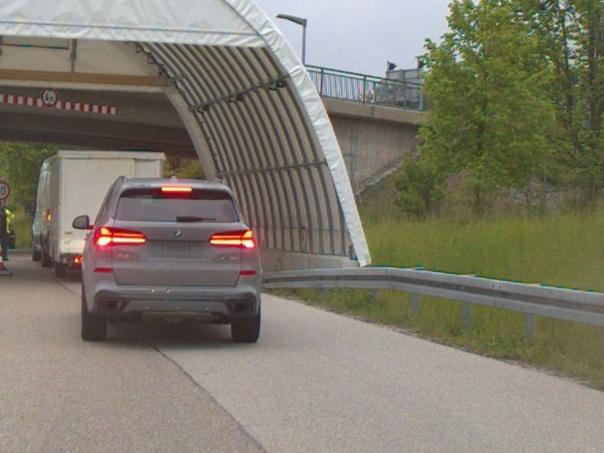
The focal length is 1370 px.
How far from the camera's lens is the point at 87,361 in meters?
12.9

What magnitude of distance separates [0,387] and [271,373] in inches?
98.7

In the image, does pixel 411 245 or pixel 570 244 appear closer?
pixel 570 244

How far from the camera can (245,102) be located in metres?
31.1

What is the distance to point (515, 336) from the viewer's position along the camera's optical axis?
15.1 meters

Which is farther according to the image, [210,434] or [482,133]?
[482,133]

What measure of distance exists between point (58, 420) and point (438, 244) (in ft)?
54.0

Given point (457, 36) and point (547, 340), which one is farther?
point (457, 36)

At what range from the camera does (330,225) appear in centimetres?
2814

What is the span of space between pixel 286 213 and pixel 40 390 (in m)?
20.5

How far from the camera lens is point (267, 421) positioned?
954 centimetres

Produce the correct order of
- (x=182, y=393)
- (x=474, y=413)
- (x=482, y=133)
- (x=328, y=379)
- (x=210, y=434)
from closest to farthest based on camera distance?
(x=210, y=434) → (x=474, y=413) → (x=182, y=393) → (x=328, y=379) → (x=482, y=133)

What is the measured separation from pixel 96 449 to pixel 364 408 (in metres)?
2.64

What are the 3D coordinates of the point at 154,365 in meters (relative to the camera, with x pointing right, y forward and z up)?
(-1.37, 12.70, -1.22)

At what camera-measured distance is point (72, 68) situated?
34.9 m

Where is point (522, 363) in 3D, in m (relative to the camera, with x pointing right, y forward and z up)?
(2.12, 13.49, -1.26)

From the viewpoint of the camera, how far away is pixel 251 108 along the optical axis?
3097 centimetres

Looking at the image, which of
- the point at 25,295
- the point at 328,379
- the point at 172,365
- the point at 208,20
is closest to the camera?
the point at 328,379

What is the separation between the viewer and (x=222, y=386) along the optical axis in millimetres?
11379

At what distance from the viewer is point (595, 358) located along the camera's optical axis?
530 inches

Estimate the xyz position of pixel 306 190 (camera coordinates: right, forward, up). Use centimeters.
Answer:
(9, 2920, 73)

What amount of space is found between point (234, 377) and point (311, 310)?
822 cm

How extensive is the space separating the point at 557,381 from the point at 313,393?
7.76ft
